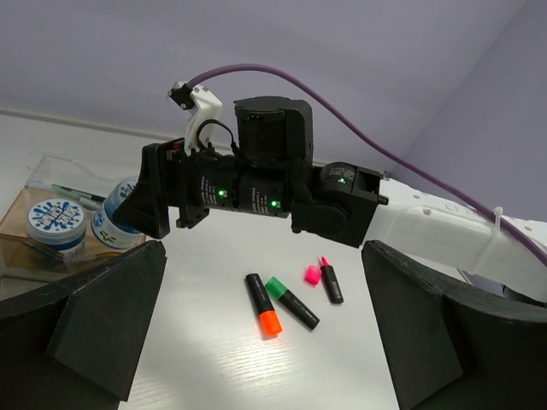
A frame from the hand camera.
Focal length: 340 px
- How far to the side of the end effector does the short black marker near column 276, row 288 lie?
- 7mm right
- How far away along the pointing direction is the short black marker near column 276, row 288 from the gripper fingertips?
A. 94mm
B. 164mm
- B.
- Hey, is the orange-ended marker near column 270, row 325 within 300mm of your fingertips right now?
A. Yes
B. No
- B.
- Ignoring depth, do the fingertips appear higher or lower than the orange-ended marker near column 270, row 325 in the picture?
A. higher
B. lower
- A.
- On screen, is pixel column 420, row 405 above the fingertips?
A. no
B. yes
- A.
